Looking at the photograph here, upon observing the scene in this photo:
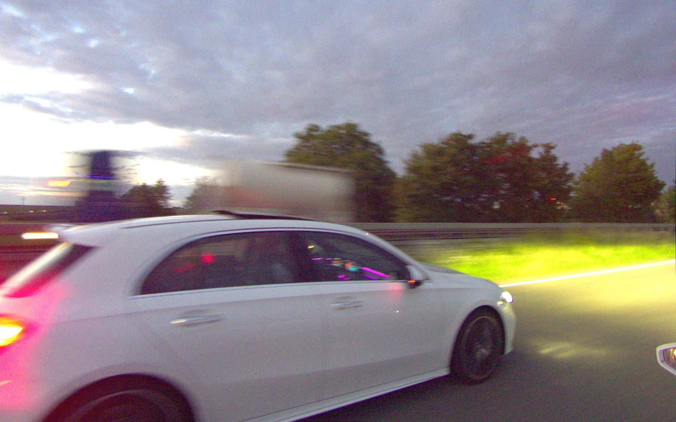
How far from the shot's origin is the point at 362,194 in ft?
55.9

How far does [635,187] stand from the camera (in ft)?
143

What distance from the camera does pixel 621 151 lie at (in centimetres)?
4543

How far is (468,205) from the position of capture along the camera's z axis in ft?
102

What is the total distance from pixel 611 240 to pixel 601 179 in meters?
36.0

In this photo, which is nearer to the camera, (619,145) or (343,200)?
(343,200)

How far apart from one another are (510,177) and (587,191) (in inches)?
574

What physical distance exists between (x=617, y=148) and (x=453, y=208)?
104ft

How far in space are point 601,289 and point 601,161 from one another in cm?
4410

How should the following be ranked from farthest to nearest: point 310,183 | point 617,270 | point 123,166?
point 310,183
point 123,166
point 617,270

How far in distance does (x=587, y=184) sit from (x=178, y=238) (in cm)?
5673

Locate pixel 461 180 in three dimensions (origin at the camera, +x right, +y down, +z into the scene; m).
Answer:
(9.61, -2.53, 27.56)

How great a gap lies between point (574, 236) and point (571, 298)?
303 inches

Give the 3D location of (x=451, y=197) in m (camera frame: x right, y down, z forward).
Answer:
(9.26, -1.33, 29.03)

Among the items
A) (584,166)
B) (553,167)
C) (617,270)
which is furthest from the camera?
(584,166)

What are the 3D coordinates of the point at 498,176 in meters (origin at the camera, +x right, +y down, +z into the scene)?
(16.09, -3.65, 35.45)

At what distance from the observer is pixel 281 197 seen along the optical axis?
1497 cm

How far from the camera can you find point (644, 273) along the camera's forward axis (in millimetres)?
8989

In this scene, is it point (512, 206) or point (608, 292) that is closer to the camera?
point (608, 292)

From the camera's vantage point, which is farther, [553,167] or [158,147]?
[553,167]

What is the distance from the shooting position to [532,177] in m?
32.7

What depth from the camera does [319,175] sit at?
16.1 metres

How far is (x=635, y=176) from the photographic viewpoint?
144 feet
